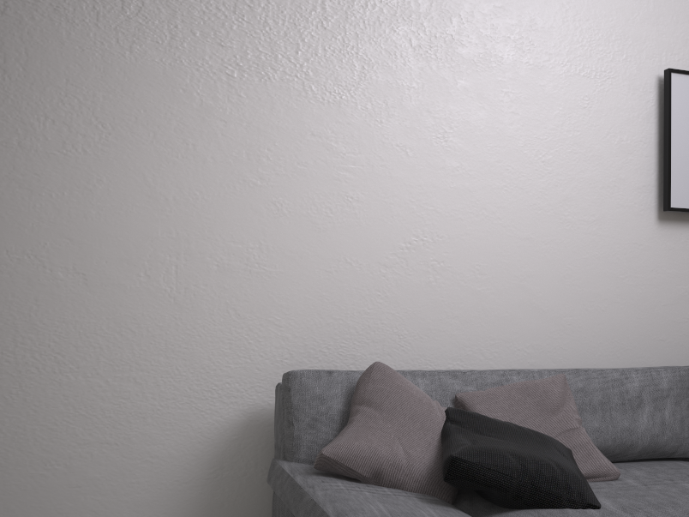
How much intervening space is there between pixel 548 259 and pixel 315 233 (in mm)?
922

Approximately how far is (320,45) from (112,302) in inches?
44.0

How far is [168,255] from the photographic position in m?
2.51

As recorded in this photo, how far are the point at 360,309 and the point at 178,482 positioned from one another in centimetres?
83

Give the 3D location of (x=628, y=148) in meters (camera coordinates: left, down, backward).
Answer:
(-1.14, -0.44, -3.01)

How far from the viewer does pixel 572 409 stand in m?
2.37

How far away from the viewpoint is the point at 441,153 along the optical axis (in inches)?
110

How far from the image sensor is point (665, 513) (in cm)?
181

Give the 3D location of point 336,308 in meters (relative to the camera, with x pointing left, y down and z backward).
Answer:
(0.03, 0.17, -2.65)

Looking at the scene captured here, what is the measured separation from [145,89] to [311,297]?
868mm

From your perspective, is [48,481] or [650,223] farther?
[650,223]

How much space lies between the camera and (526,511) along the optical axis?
1841 mm

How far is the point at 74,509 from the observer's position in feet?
7.85

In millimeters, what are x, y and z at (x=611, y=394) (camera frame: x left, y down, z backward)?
(-906, 462, -2519)

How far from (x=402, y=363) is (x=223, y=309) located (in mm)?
662

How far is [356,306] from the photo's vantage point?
2.67 m

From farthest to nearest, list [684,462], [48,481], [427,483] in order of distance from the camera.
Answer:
[684,462], [48,481], [427,483]

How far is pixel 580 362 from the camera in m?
2.90

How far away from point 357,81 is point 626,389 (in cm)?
142

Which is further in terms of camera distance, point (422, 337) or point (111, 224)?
point (422, 337)

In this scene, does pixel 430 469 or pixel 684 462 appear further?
pixel 684 462

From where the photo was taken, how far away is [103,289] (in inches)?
96.3

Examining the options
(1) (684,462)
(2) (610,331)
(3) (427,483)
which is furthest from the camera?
(2) (610,331)
